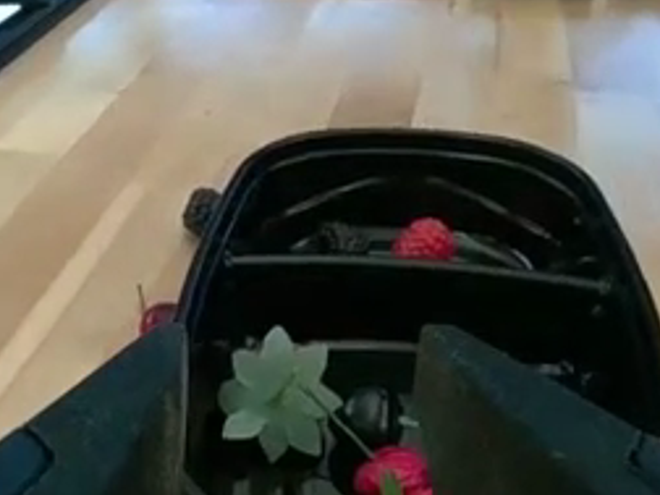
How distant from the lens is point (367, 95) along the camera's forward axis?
530 mm

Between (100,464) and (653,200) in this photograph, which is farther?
(653,200)

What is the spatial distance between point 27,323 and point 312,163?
0.139 meters

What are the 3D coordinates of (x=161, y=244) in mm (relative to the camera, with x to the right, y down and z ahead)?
(-80, -1, 392)

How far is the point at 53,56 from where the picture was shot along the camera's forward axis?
22.85 inches

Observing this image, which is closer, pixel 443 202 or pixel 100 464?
pixel 100 464

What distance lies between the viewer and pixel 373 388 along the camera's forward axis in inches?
12.02

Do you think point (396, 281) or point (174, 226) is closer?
point (396, 281)

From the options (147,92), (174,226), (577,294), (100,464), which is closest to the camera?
(100,464)

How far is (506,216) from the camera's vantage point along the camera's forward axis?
37.4 cm

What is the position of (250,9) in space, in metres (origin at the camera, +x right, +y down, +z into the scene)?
(-0.064, -0.188, 0.659)

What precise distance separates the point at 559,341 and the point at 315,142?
0.132 meters

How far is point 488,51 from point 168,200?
10.82 inches

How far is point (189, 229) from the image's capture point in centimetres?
39.7

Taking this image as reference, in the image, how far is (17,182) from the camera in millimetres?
437

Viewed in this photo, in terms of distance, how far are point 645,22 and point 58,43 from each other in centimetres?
42.6

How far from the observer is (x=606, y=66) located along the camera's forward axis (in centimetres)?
57.0

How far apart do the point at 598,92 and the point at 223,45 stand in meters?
0.250

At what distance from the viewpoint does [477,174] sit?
1.231ft

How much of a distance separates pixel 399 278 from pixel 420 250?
4.1 cm

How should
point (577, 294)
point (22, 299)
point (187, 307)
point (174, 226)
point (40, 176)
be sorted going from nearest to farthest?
point (187, 307)
point (577, 294)
point (22, 299)
point (174, 226)
point (40, 176)

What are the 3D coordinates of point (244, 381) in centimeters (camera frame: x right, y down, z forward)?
(-2.9, 4.4, 28.1)

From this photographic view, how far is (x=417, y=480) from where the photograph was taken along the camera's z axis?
0.261m
